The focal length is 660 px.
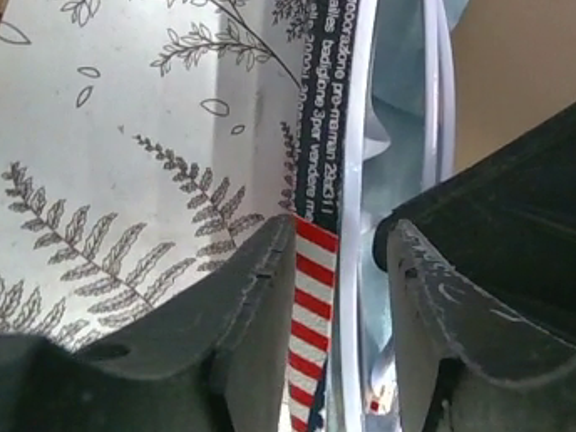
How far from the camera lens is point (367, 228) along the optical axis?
0.527 feet

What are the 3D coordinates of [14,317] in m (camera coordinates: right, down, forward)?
(-0.058, 0.021, 0.147)

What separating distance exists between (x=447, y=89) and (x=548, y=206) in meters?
0.043

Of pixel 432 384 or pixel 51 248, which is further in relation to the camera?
pixel 51 248

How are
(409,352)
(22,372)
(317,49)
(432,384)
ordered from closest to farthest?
(22,372), (432,384), (409,352), (317,49)

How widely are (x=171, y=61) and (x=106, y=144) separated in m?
0.025

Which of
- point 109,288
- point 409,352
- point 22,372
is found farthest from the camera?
point 109,288

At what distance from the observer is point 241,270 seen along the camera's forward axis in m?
0.111

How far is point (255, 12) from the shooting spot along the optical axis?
16.8cm

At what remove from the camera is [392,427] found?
17.8 cm

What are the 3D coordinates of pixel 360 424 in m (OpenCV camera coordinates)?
(0.018, 0.051, 0.165)

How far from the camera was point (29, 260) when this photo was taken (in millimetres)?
146

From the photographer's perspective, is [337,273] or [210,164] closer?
[337,273]

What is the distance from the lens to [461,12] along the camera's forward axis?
188mm

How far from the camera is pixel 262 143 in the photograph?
17.8 centimetres

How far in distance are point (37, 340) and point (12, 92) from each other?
0.112m

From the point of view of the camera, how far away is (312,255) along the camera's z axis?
146mm

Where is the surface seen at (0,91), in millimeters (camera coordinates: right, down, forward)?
(-58, -25, 134)

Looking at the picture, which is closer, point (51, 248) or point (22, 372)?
point (22, 372)

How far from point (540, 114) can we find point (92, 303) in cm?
13.0

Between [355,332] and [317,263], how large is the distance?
0.064 feet

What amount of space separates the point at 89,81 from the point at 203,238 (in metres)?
0.050

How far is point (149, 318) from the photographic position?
91 mm
